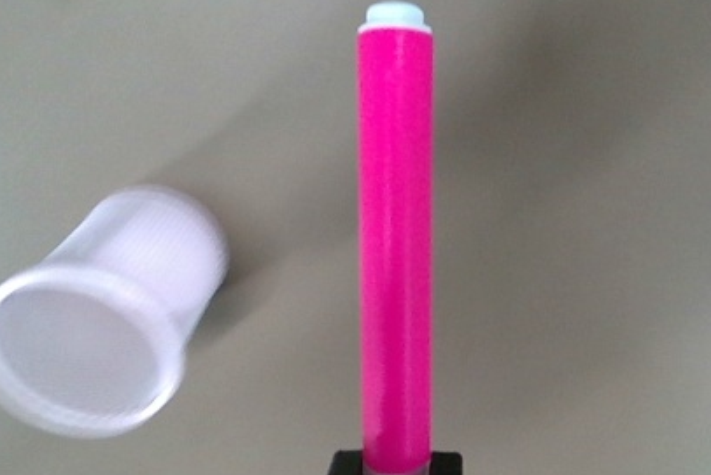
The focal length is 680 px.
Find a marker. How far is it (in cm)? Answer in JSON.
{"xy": [394, 39], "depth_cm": 12.6}
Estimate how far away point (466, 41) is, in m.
0.336
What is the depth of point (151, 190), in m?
0.370
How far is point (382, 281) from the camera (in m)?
0.137
